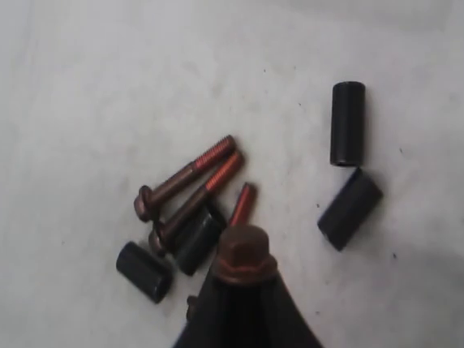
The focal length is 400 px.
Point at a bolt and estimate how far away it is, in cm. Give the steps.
Position in the image: (149, 200)
Endpoints: (137, 214), (218, 141)
Size in pixels = √((218 - 137)² + (214 - 141)²) = 109 px
Physical size ≈ 6.6 cm
Distance from the camera = focal length × physical size / size in pixels = 400 × 6.6 / 109 = 24.2 cm
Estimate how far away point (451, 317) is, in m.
0.20
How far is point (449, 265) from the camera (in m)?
0.20
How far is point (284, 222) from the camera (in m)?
0.22
